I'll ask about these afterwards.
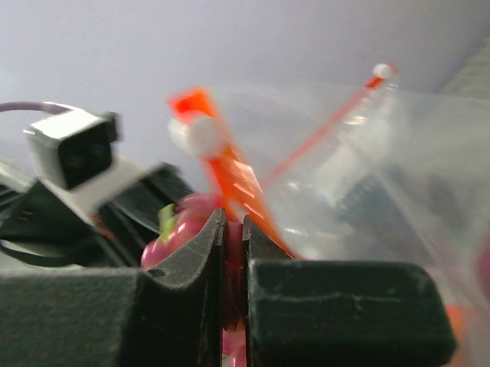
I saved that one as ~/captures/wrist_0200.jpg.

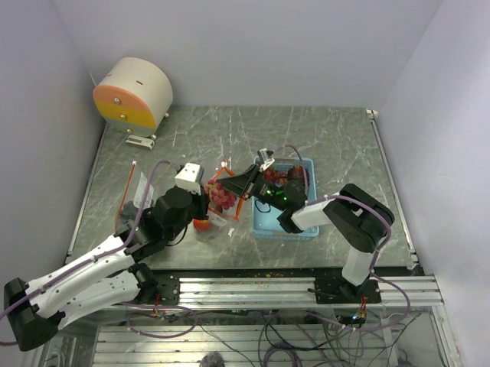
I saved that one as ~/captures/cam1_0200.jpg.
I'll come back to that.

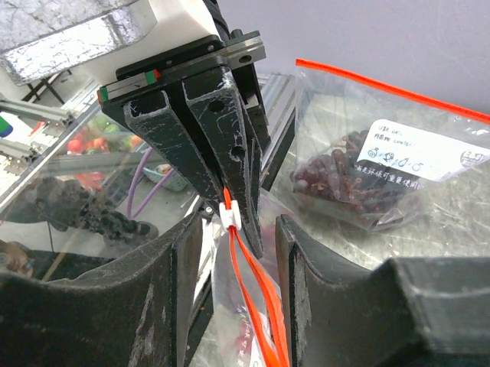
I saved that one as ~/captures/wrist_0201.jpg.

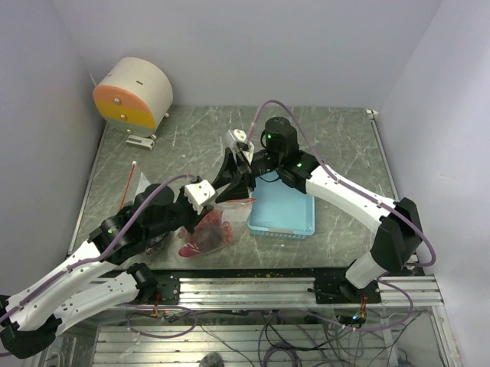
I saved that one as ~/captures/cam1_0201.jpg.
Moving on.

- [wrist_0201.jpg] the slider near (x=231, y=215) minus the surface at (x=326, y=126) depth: -237 millimeters
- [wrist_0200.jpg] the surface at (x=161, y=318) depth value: 31 millimeters
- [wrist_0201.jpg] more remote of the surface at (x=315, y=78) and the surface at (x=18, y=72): the surface at (x=315, y=78)
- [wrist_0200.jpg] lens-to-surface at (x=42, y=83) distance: 654 millimeters
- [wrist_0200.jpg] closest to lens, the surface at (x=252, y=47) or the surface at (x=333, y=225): the surface at (x=333, y=225)
